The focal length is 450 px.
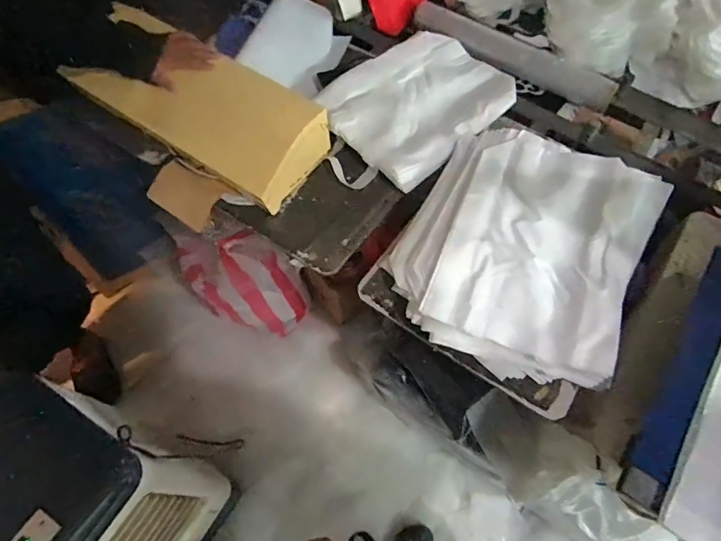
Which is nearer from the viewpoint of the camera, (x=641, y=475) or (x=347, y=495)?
(x=641, y=475)

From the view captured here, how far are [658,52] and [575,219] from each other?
67.2cm

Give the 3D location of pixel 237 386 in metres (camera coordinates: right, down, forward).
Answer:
(-0.397, 0.380, 1.497)

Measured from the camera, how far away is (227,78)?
88.3 centimetres

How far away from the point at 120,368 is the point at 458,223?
1213 mm

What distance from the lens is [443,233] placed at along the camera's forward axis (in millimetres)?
766

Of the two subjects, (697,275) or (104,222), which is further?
(104,222)

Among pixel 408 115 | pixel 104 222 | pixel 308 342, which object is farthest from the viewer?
pixel 308 342

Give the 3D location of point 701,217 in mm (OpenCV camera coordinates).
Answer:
(669, -103, 835)

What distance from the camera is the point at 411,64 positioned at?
3.174 feet

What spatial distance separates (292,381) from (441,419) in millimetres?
623

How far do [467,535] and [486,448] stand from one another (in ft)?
1.389

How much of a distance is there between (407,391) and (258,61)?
0.874 m

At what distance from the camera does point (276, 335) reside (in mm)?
1514

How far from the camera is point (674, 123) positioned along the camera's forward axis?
101.7 centimetres

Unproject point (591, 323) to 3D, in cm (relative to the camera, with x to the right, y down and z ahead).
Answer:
(35.7, 8.2, 67.0)

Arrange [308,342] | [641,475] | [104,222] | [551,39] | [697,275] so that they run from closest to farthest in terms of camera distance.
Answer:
[641,475] < [697,275] < [551,39] < [104,222] < [308,342]

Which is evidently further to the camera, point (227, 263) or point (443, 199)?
point (227, 263)

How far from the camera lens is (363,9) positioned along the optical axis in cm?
107.0

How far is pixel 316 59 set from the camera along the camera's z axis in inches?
43.74

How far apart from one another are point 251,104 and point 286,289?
0.592 m

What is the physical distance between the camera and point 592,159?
2.604ft

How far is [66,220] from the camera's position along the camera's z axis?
1317 mm
